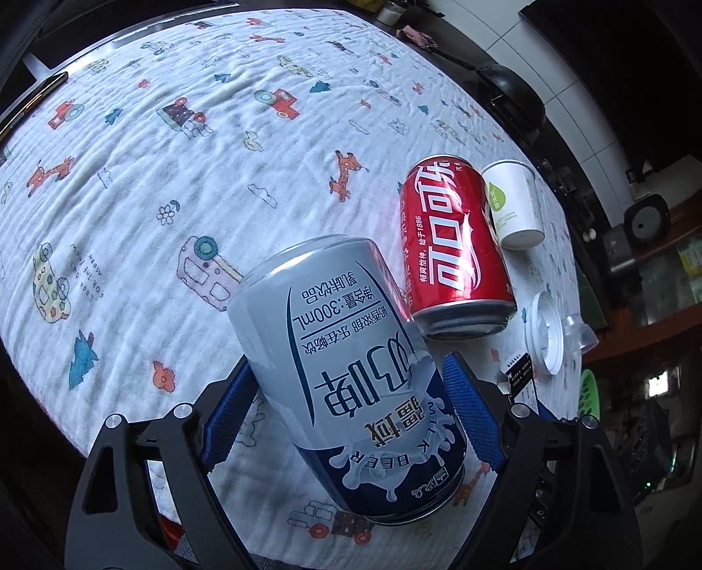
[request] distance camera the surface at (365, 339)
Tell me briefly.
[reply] From the lens, the surface at (365, 339) is about 0.088 metres away.
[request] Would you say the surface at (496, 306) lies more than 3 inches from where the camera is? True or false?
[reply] True.
